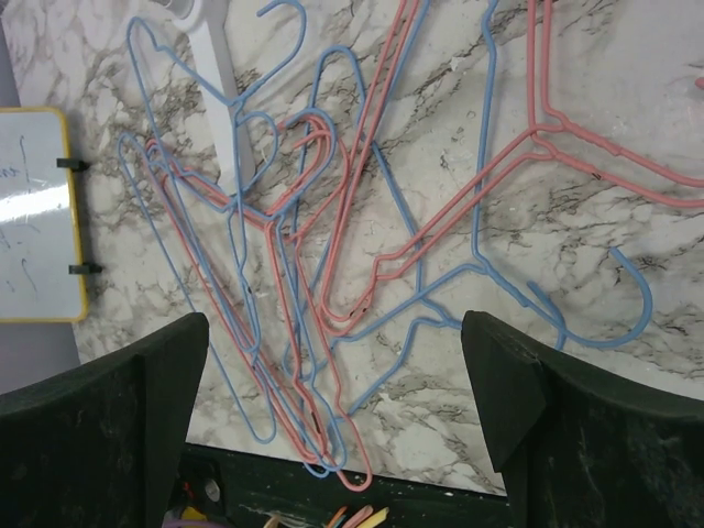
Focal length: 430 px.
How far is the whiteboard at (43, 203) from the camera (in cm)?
60.5
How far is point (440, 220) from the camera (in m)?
0.314
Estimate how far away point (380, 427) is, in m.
0.374
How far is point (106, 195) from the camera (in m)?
0.592
